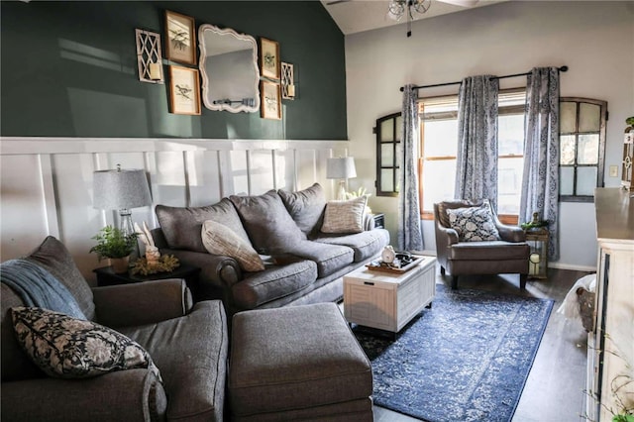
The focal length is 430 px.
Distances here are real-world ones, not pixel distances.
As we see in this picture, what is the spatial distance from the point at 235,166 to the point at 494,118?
2.96 meters

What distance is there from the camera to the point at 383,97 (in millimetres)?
5652

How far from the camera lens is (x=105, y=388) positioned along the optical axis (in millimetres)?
1418

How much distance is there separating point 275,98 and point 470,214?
246cm

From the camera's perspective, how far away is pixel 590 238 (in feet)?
15.2

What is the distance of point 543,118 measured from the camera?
4598mm

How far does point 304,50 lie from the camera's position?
5.21 metres

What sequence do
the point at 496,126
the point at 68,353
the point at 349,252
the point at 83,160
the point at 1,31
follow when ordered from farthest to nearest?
the point at 496,126 > the point at 349,252 > the point at 83,160 > the point at 1,31 > the point at 68,353

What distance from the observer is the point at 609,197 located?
92.7 inches

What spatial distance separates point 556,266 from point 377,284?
2889mm

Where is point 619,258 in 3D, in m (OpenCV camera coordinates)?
(0.94, 0.15, 1.33)

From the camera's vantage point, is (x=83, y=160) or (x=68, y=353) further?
(x=83, y=160)

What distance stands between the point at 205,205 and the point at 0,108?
177 cm

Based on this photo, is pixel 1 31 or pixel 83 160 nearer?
pixel 1 31

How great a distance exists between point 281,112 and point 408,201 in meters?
1.96

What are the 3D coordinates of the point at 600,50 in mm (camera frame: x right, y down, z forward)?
(2896, -1642, 4363)

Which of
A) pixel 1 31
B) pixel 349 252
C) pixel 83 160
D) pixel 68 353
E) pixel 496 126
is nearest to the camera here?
pixel 68 353

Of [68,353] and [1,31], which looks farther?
[1,31]

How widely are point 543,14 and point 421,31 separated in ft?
4.38

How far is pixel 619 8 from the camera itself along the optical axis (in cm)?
424

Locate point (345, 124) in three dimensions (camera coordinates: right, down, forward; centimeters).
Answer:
(39, -121, 598)

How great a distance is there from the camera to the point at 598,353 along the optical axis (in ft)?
5.11

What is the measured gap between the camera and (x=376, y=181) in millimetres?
5887
